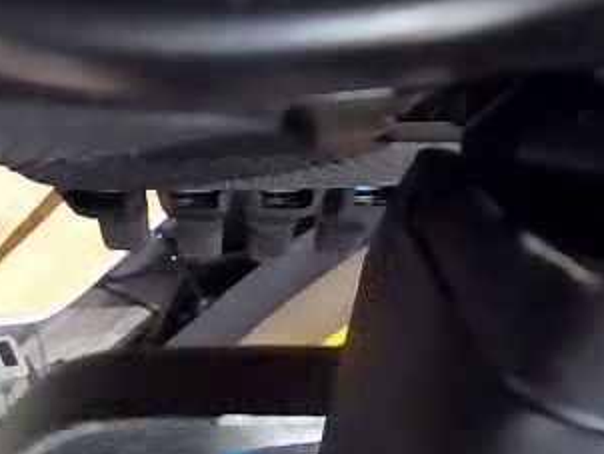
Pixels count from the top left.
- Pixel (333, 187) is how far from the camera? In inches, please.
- About 4 inches from the camera.
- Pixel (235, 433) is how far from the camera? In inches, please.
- About 4 inches from the camera.
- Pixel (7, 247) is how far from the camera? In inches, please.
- About 22 inches from the camera.
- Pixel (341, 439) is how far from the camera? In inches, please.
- About 3 inches from the camera.
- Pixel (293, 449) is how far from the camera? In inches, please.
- About 4 inches from the camera.
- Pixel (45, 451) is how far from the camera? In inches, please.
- About 4 inches from the camera.
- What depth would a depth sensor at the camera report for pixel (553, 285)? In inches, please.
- Roughly 2 inches from the viewpoint.
